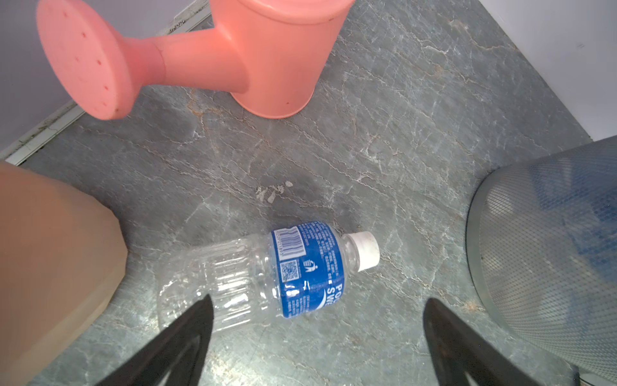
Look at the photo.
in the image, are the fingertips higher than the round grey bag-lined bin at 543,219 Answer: No.
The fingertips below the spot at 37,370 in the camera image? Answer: No.
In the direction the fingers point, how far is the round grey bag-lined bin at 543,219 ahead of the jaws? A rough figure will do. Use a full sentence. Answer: Along the gripper's pointing direction, the round grey bag-lined bin at 543,219 lies ahead of the fingertips by 0.10 metres.
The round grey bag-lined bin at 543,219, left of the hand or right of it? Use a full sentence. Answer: In the photo, the round grey bag-lined bin at 543,219 is found to the right of the gripper.
